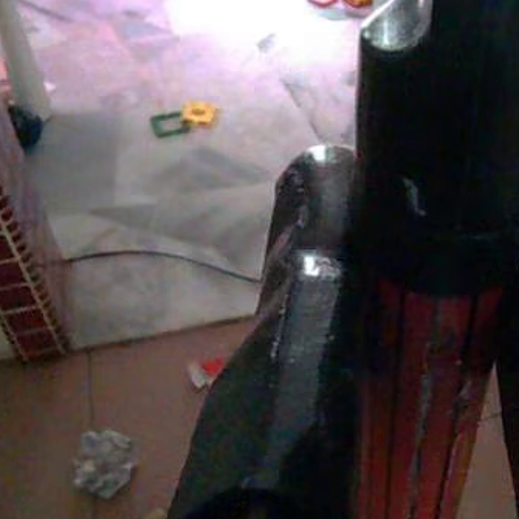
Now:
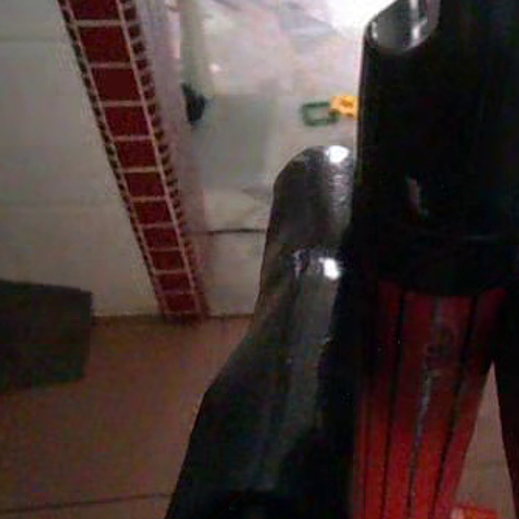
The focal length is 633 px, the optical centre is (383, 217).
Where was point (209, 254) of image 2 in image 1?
[65, 285]
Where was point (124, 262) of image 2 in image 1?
out of view
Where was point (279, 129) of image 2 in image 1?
[129, 145]
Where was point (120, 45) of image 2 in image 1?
out of view
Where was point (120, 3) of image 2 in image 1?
out of view
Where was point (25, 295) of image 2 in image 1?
out of view
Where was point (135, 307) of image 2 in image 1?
out of view
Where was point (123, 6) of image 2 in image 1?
out of view
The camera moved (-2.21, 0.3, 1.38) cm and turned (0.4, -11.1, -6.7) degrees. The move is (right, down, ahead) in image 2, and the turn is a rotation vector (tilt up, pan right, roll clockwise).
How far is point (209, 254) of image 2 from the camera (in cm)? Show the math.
Match in image 1: (65, 285)
Lens distortion: small
Corrected for the turn = (65, 285) rotated by (-0.4, 11.1, 6.7) degrees = (201, 256)
Disparity in x = 201 - 209 = -8 px, too small to triangulate
Depth by eye ≈ 106.6 cm
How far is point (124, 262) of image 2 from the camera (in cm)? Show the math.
Match in image 1: out of view, so can't triangulate
Depth by eye ≈ 90.1 cm
